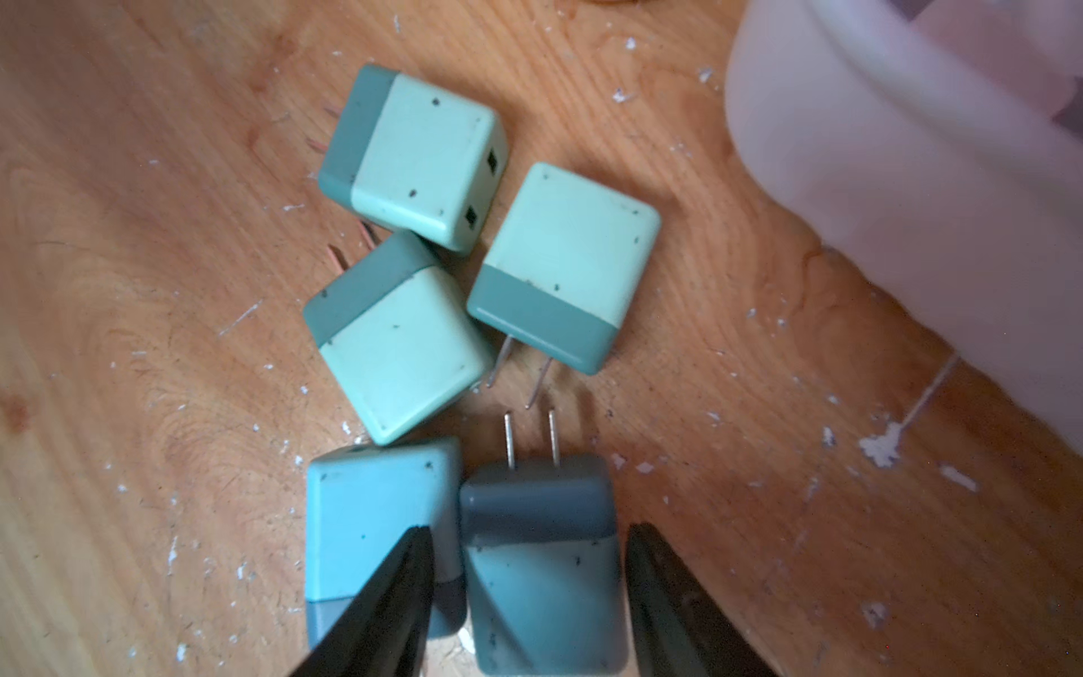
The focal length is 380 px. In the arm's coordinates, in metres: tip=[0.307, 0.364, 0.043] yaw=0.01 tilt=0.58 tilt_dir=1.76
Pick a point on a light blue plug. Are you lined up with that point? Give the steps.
Light blue plug: pixel (539, 585)
Going straight down, the gripper lands at: (531, 546)
Error right in the image ≈ 0.003 m
Error up in the image ≈ -0.006 m
Image right, in the arm's axes = (cos(yaw), sin(yaw)) = (cos(0.01), sin(0.01)) = (1.000, 0.010)
Image up, in the arm's axes = (-sin(yaw), cos(yaw)) = (-0.010, 1.000)
Move = error right × image right + error up × image up = 0.003 × (1.000, 0.010) + (-0.006) × (-0.010, 1.000) = (0.003, -0.006) m
Target = tip + move = (0.307, 0.364) + (0.003, -0.006) = (0.310, 0.358) m
Length of the move = √(0.003² + (-0.006)²) = 0.007 m
Lined up (within 0.02 m)? 0.007 < 0.02, so yes
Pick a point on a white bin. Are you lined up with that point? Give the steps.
White bin: pixel (879, 175)
Going straight down, the gripper lands at: (531, 546)
Error right in the image ≈ 0.072 m
Error up in the image ≈ 0.077 m
Image right, in the arm's axes = (cos(yaw), sin(yaw)) = (cos(0.01), sin(0.01)) = (1.000, 0.010)
Image up, in the arm's axes = (-sin(yaw), cos(yaw)) = (-0.010, 1.000)
Move = error right × image right + error up × image up = 0.072 × (1.000, 0.010) + 0.077 × (-0.010, 1.000) = (0.071, 0.078) m
Target = tip + move = (0.307, 0.364) + (0.071, 0.078) = (0.378, 0.442) m
Length of the move = √(0.071² + 0.078²) = 0.105 m
Lined up (within 0.02 m)? 0.105 ≥ 0.02, so no
